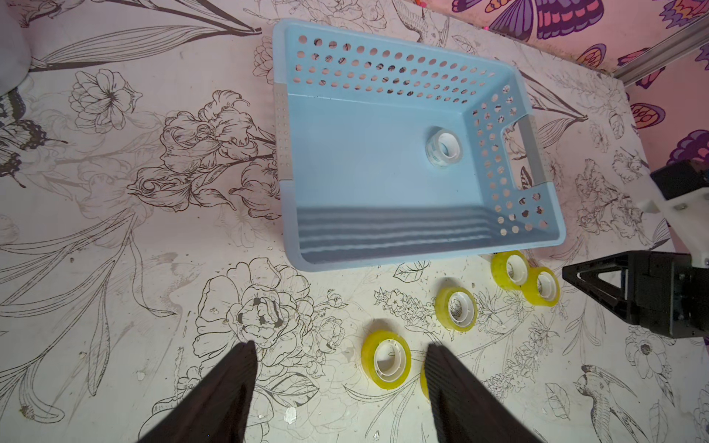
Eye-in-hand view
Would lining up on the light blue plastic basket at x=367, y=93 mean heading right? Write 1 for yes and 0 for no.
1
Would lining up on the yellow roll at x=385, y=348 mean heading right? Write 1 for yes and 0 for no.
1
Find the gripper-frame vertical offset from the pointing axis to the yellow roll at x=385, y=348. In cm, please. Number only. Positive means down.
14.8
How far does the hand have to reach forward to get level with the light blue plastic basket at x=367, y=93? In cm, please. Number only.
27.8
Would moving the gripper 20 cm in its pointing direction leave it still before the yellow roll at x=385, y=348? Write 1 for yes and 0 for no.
0
